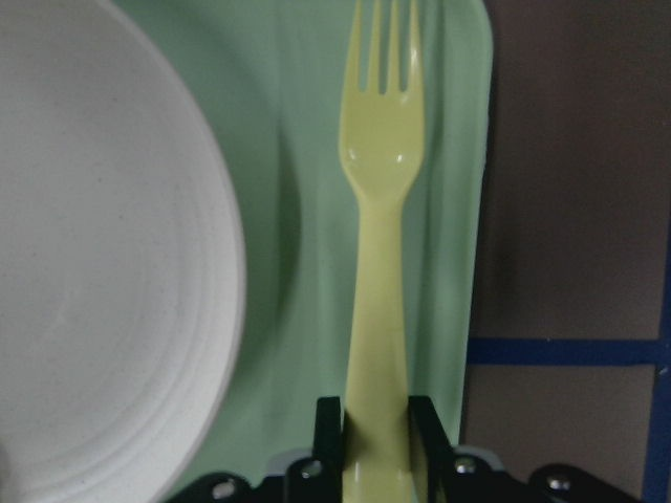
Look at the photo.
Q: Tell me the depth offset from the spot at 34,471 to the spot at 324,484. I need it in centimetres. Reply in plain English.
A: Roughly -6.2 cm.
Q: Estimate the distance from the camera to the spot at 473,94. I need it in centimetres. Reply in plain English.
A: Somewhere near 16.3 cm.
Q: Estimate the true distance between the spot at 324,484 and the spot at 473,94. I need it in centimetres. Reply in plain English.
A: Approximately 12.8 cm.
